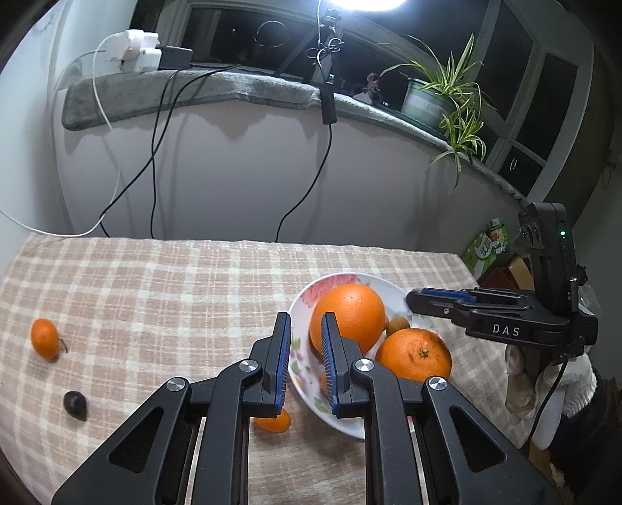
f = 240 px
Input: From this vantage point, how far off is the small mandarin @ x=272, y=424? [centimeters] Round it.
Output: ~15 centimeters
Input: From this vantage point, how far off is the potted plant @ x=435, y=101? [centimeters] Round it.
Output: ~39 centimeters
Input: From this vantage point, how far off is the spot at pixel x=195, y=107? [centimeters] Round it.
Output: ~28 centimeters
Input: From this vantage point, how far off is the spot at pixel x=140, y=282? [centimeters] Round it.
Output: ~21 centimeters
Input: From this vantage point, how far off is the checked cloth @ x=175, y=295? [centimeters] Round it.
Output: ~21 centimeters
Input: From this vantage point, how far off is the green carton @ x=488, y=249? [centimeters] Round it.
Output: ~66 centimeters
